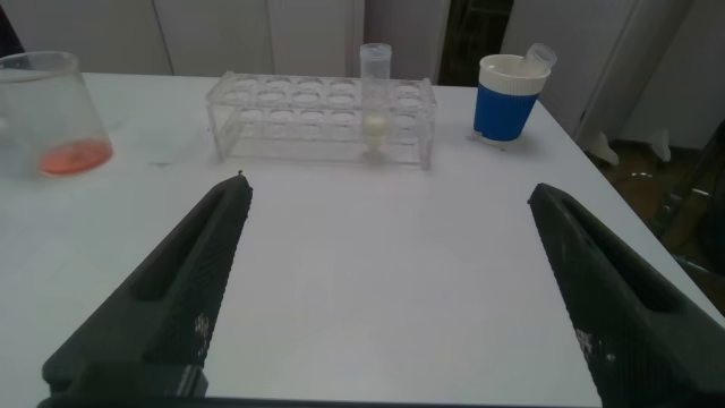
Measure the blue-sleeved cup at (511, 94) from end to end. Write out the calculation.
Physical size ≈ 10.4 cm
Edge pixels: (507, 143), (516, 55)
Apparent size = √((516 − 507)² + (143 − 55)²) = 88 px
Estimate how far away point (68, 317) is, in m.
0.26
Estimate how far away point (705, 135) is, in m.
1.70
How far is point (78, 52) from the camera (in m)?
1.20
